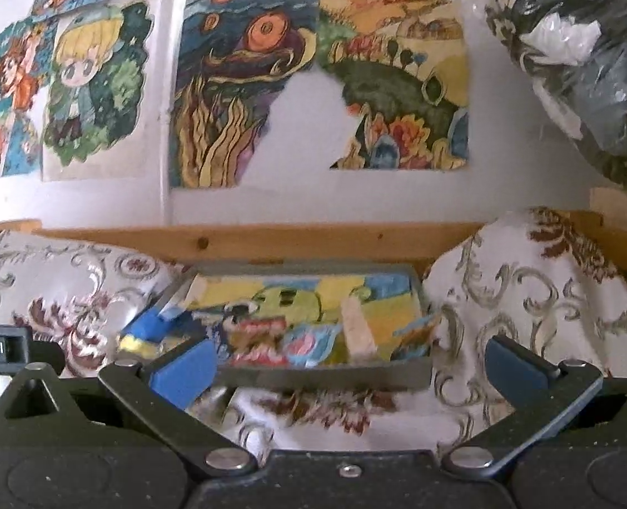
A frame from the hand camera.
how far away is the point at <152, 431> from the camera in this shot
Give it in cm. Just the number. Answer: 6.5
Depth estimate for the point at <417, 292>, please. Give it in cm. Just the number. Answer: 54.0
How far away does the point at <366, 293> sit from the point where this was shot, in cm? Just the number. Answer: 59.6
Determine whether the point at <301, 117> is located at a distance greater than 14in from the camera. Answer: Yes
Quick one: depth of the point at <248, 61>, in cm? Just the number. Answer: 67.0
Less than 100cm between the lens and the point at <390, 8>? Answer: Yes
